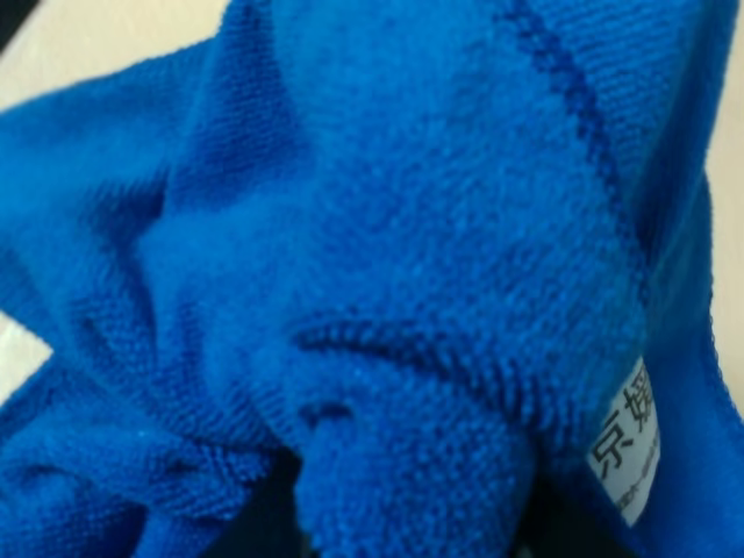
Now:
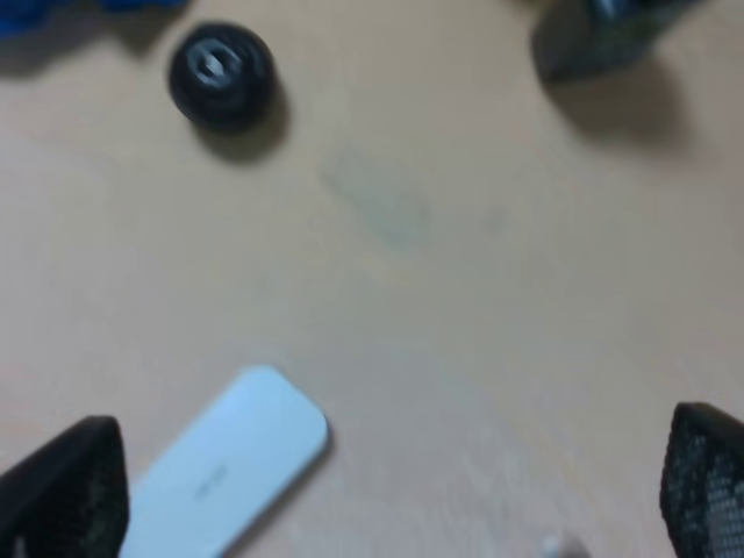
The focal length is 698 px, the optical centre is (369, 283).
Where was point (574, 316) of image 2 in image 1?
out of view
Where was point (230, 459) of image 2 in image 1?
out of view
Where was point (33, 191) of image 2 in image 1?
out of view
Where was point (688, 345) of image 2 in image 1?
out of view
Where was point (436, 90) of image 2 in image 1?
out of view
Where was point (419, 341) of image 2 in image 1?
out of view
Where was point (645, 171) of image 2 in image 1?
out of view
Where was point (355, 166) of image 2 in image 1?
out of view
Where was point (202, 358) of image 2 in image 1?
out of view
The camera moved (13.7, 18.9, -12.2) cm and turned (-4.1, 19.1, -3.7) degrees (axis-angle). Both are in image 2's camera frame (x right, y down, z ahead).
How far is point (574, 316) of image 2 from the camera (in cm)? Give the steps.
In image 1: out of view, so can't triangulate
Estimated depth: about 42.0 cm
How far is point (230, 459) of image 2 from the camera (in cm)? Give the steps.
In image 1: out of view, so can't triangulate
Estimated depth: about 39.0 cm
